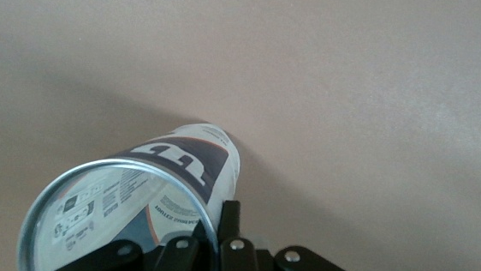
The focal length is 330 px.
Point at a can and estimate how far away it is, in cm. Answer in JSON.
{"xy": [147, 194], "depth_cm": 21.8}
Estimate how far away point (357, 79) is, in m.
0.31
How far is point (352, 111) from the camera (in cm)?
31.6
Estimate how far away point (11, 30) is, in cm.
32.0
